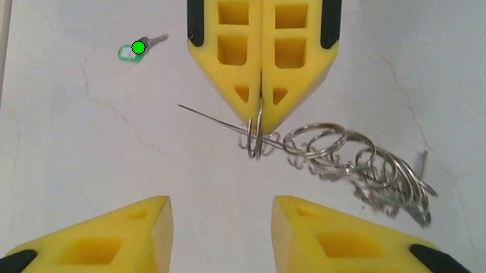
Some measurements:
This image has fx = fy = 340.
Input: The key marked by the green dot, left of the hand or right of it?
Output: left
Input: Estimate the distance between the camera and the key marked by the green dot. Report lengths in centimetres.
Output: 45.6cm or so.
